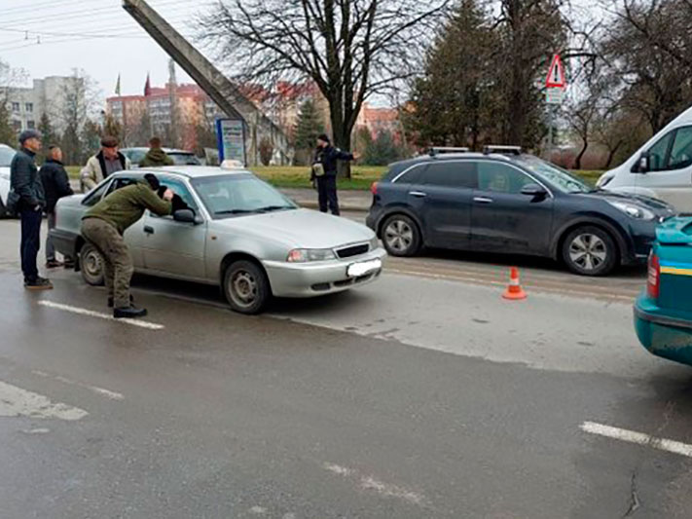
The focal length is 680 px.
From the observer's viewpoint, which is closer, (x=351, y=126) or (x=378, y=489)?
(x=378, y=489)

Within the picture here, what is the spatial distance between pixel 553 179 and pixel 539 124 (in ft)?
94.8

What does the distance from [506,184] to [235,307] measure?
180 inches

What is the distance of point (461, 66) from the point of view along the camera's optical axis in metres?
20.6

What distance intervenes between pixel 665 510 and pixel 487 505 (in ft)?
2.77

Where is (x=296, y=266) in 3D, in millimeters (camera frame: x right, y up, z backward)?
(-486, -66, -6702)

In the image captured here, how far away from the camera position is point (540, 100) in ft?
81.0

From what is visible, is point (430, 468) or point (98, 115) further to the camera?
point (98, 115)

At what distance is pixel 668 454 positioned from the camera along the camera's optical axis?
3.86 m

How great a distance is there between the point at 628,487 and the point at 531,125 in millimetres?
35410

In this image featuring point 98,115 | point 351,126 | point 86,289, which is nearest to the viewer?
point 86,289

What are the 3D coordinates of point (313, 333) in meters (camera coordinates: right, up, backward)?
(-0.30, -0.69, -6.42)

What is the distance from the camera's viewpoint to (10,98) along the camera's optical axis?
244ft

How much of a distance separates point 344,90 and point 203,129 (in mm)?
50164

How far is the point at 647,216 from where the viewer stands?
8.78m

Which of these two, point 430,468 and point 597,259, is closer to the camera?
point 430,468

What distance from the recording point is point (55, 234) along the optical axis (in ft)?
29.6

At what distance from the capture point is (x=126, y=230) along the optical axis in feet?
26.0

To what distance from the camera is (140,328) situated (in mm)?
6654

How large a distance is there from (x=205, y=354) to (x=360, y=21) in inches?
842

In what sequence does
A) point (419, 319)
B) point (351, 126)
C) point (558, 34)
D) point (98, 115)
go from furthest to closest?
point (98, 115) → point (351, 126) → point (558, 34) → point (419, 319)

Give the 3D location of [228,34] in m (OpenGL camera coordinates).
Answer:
(-4.33, 8.28, -25.18)

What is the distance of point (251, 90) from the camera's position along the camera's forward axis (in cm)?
2621
